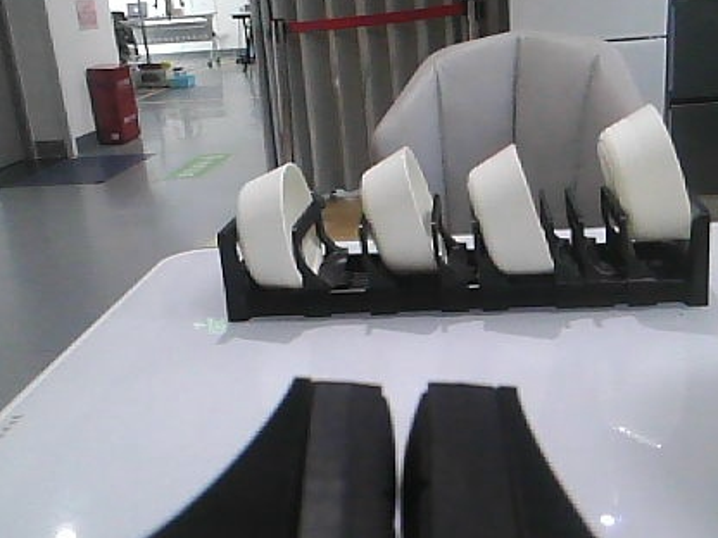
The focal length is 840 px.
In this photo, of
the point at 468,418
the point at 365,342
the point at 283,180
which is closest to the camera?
the point at 468,418

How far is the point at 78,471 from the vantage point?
20.63 inches

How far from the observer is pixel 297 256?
0.719 meters

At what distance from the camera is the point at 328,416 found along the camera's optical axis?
0.340ft

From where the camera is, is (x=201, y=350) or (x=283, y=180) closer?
(x=201, y=350)

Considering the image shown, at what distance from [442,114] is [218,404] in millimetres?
1046

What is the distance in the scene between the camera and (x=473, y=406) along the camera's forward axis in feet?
0.349

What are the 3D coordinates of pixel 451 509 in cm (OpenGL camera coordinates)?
(1.0, -2.5, -8.8)

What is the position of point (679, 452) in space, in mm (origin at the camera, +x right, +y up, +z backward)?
(183, -105, -481)

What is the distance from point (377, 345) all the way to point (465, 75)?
0.977 metres

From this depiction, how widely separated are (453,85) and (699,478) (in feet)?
3.821

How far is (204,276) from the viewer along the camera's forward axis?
0.860 m

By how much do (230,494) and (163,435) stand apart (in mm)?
492

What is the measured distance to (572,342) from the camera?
635 mm

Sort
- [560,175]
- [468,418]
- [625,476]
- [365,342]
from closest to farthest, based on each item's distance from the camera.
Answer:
[468,418] < [625,476] < [365,342] < [560,175]

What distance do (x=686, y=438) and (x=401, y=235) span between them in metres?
0.293

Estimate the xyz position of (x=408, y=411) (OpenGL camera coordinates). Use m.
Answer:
(0.032, -0.093, -0.555)

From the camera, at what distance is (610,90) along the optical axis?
4.664 ft

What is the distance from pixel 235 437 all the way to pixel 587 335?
27.8 centimetres

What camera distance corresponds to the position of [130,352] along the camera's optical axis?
694 mm

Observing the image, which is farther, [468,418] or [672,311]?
[672,311]

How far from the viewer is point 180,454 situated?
20.95 inches

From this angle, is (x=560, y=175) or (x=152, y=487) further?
(x=560, y=175)
